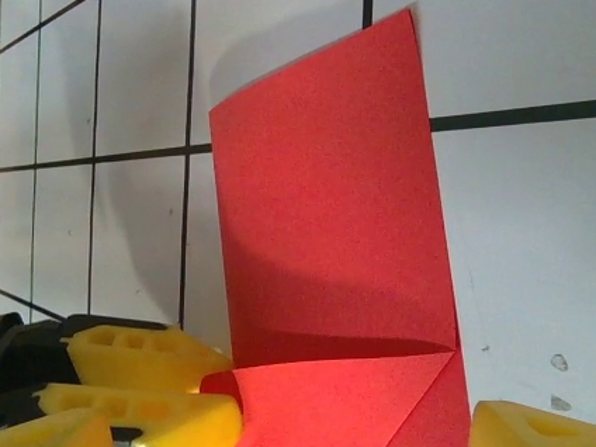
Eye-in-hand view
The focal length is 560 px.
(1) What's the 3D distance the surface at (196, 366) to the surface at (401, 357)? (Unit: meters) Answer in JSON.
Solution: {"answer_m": 0.079}
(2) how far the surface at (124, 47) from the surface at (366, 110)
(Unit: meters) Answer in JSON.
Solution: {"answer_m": 0.175}
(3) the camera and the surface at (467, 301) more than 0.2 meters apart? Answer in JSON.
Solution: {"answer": false}
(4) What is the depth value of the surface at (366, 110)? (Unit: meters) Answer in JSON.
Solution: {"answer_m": 0.174}
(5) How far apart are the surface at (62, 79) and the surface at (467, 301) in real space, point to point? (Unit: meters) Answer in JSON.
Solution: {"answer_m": 0.308}
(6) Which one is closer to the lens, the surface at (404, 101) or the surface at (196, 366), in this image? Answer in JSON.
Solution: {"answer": "surface at (404, 101)"}
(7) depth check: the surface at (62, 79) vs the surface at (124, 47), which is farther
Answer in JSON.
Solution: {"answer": "surface at (62, 79)"}
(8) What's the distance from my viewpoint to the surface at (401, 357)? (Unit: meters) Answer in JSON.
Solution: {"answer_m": 0.163}
